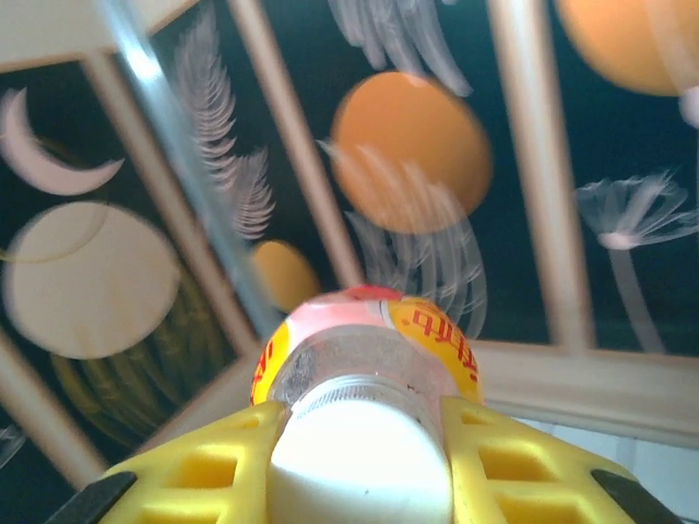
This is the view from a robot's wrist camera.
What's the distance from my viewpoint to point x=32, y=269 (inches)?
Approximately 24.8 in.
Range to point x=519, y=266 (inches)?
It's 22.9 in away.
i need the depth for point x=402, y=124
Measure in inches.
That's 22.4 in.
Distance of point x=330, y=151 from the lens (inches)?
Depth: 25.7 in.
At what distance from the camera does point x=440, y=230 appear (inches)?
It's roughly 24.4 in from the lens.
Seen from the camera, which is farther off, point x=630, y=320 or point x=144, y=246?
The farther one is point x=144, y=246.
